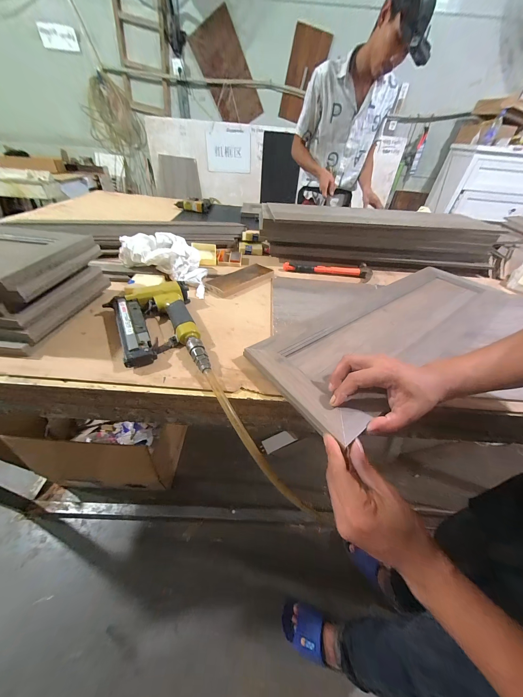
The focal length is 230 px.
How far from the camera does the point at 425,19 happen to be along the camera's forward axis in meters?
0.831

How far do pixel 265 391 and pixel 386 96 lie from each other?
155.2 cm

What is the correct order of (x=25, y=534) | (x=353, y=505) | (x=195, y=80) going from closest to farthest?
(x=353, y=505), (x=25, y=534), (x=195, y=80)

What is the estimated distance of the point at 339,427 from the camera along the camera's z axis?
269 millimetres

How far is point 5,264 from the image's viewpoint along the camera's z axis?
0.360m

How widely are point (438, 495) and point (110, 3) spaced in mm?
3278

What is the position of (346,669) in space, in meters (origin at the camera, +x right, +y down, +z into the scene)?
(0.217, 0.823, 0.587)

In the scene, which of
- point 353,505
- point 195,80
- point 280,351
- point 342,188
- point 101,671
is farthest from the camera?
point 195,80

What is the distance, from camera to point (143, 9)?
1.369 metres

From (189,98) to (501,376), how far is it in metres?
2.614

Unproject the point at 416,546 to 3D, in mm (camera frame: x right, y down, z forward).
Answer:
(133, 170, 196)

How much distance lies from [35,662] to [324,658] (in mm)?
775

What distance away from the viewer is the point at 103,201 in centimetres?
101.6

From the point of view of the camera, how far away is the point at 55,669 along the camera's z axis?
24.20 inches

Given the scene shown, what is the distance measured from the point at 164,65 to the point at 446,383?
8.500ft

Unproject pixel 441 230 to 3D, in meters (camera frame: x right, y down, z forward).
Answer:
(0.498, -0.328, 0.635)

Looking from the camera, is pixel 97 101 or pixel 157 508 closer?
pixel 157 508

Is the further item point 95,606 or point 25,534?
point 25,534

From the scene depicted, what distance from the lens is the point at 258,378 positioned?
34.3cm

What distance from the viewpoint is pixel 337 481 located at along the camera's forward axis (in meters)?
0.227

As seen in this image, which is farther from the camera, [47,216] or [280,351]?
[47,216]

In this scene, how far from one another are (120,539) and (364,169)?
1944mm

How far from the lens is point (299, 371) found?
0.335 m
